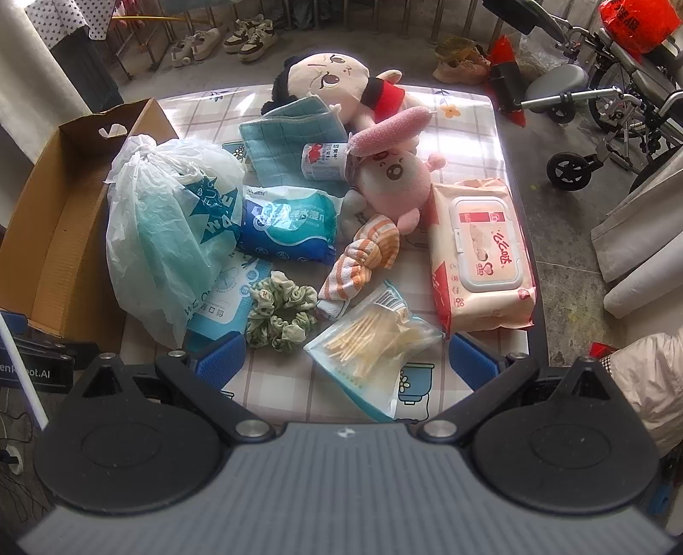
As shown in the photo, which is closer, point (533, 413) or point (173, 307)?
point (533, 413)

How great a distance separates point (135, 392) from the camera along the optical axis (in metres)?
0.070

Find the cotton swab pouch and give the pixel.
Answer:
(376, 342)

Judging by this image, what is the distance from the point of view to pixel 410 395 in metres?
0.321

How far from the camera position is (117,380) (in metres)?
0.074

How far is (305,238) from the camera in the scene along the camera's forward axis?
357 mm

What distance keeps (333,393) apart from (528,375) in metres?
0.267

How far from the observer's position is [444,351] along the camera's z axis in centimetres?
33.7

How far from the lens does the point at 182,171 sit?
0.309 m

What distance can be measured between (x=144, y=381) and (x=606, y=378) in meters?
0.148

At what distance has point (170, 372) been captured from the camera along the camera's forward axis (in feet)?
0.275

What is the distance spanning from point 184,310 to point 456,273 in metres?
0.298

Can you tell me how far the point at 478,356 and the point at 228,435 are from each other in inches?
3.82

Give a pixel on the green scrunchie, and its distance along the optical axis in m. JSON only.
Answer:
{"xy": [280, 312], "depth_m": 0.345}

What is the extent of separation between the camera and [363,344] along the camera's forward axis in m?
0.318

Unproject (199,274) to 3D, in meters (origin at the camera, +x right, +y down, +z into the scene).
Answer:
(-0.158, -0.003, 0.329)

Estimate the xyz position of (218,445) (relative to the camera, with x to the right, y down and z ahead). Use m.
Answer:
(-0.026, 0.035, 0.057)

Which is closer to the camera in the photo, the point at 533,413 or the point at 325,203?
the point at 533,413

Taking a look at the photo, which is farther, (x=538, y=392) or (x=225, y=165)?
(x=225, y=165)
